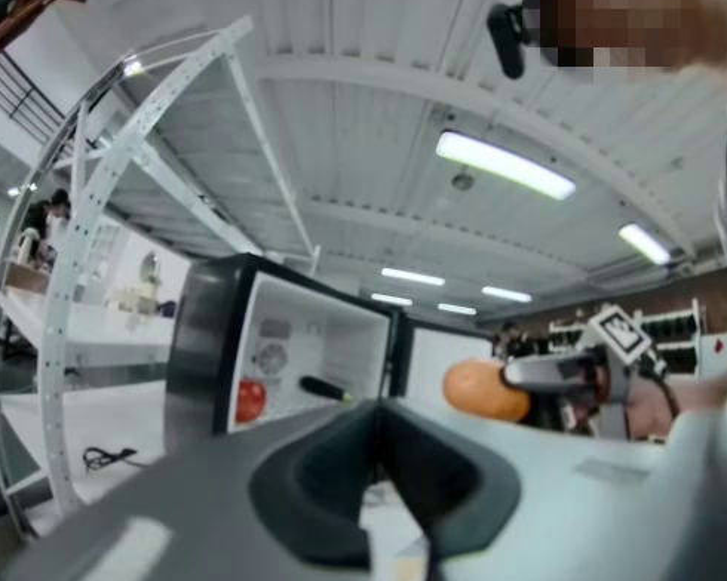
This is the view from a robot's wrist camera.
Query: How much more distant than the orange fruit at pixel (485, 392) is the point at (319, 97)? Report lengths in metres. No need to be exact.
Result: Compared with the orange fruit at pixel (485, 392), the point at (319, 97) is farther from the lens by 1.2 meters.
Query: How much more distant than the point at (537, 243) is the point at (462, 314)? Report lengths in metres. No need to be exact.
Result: Compared with the point at (537, 243), the point at (462, 314) is farther from the lens by 2.7 meters.
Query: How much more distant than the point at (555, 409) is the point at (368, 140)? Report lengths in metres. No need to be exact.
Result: Compared with the point at (555, 409), the point at (368, 140) is farther from the lens by 1.6 meters.
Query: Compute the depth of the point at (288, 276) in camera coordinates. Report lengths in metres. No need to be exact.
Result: The photo places the point at (288, 276) at a depth of 0.3 meters.
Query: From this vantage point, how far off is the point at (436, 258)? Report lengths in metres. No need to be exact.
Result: Judging by eye, the point at (436, 258) is 4.0 meters from the camera.
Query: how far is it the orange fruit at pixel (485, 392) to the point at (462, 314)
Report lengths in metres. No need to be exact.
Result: Taking depth into account, the orange fruit at pixel (485, 392) and the point at (462, 314) are 5.9 meters apart.
